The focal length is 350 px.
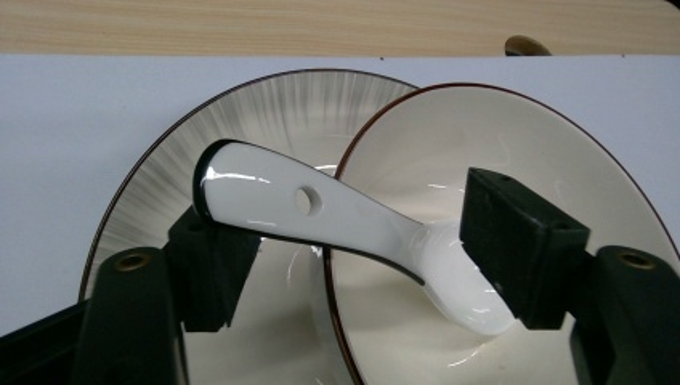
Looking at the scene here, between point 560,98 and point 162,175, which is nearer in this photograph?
point 162,175

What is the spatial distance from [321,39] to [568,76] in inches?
6.77

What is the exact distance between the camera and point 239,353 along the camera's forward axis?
0.408 ft

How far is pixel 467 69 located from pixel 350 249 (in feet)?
0.597

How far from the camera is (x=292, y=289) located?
0.453 feet

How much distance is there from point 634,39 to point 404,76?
28.9 cm

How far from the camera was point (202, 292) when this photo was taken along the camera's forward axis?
0.214ft

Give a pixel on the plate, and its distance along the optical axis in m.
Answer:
(241, 121), 0.143 m

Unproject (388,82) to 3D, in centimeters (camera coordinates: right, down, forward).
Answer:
(2.2, -5.0, 15.8)

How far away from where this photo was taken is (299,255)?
14.4 cm

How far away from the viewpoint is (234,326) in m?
0.127

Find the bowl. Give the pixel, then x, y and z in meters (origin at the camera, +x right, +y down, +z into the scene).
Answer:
(514, 161), at (0.062, -0.011, 0.125)

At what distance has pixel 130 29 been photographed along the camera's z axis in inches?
7.64

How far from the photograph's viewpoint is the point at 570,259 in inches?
2.55

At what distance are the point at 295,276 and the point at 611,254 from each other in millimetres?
105

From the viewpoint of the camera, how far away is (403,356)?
139 millimetres

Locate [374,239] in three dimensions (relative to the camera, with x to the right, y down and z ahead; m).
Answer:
(0.008, 0.011, 0.082)

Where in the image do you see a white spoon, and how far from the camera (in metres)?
(345, 233), 0.074 metres

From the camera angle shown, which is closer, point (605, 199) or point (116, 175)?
point (605, 199)
